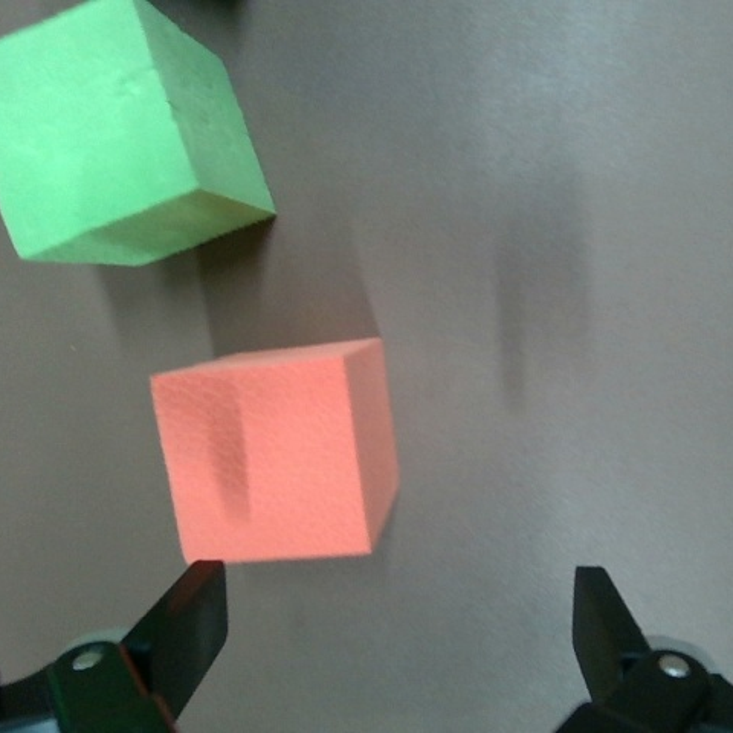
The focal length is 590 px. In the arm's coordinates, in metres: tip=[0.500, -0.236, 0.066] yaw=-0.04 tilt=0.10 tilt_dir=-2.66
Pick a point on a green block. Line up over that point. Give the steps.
Green block: pixel (106, 129)
Where the gripper would land: (427, 503)
Gap right in the image ≈ -0.081 m
Gap up in the image ≈ 0.132 m
Image right, in the arm's axes = (cos(yaw), sin(yaw)) = (cos(-0.04), sin(-0.04)) = (0.999, -0.040)
Image up, in the arm's axes = (-sin(yaw), cos(yaw)) = (0.040, 0.999)
Move = gap right × image right + gap up × image up = -0.081 × (0.999, -0.040) + 0.132 × (0.040, 0.999) = (-0.076, 0.135) m
Target = tip + move = (0.500, -0.236) + (-0.076, 0.135) = (0.424, -0.101) m
Distance to move = √((-0.076)² + 0.135²) = 0.155 m
Lined up before moving (within 0.02 m)? 0.155 ≥ 0.02, so no
